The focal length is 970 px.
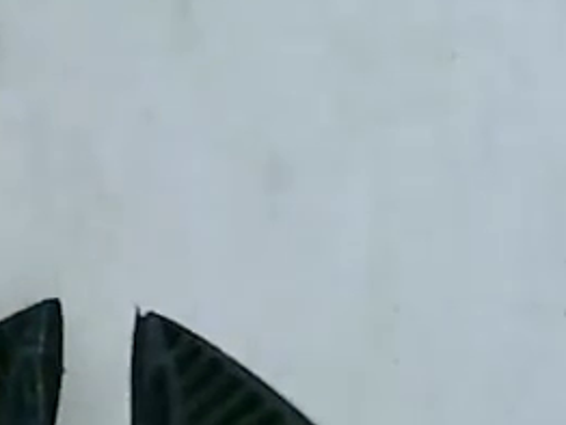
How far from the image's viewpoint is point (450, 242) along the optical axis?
6.81 inches

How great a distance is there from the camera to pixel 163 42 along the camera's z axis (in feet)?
0.592

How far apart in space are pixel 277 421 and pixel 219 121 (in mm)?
79

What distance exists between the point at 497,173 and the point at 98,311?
0.074 m

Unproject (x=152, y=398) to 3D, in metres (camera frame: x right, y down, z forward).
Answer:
(-0.016, 0.023, 0.121)

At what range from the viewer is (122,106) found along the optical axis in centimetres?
17.6

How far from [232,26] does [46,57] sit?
0.035 metres

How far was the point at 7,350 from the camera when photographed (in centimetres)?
11.9

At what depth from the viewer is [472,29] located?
18.5cm

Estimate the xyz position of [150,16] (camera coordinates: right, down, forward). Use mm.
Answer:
(-25, -37, 182)

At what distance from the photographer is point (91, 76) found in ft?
0.582

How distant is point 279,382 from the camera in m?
0.164

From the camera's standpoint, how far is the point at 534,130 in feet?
0.591

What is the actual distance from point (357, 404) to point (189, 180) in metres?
0.048

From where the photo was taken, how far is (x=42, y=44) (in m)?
0.179

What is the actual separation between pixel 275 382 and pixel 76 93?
0.063 metres

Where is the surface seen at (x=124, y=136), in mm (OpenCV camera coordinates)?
(-29, -14, 174)
